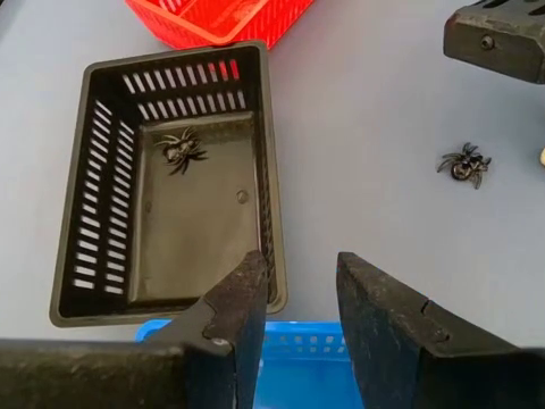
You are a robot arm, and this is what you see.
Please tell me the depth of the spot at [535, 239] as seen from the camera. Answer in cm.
21.5 centimeters.
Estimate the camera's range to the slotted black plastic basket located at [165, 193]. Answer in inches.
9.6 inches.
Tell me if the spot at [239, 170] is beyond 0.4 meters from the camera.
No.
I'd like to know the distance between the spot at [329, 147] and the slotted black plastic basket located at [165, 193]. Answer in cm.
11.4 centimeters.
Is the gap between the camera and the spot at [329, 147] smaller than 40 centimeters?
Yes.
